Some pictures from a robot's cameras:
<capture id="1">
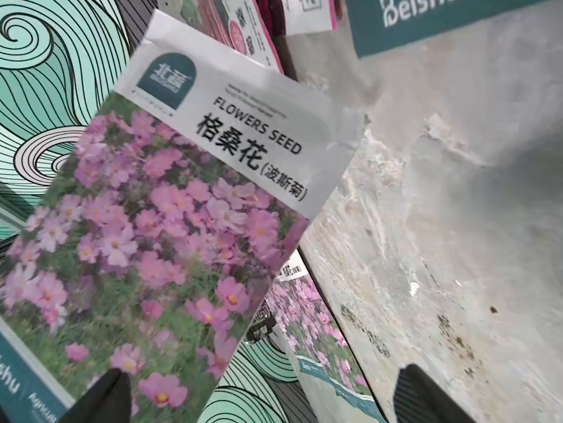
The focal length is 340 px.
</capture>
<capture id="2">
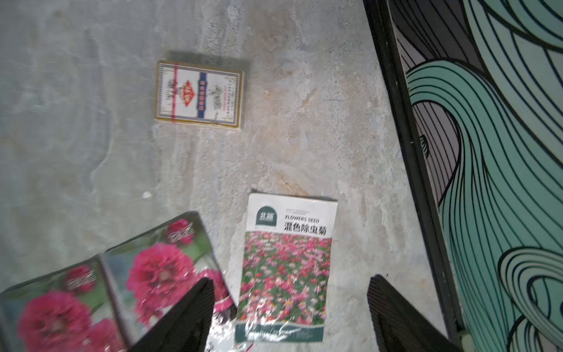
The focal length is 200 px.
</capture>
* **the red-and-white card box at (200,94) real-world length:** 89 mm
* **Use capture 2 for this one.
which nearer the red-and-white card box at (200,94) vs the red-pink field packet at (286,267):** the red-and-white card box
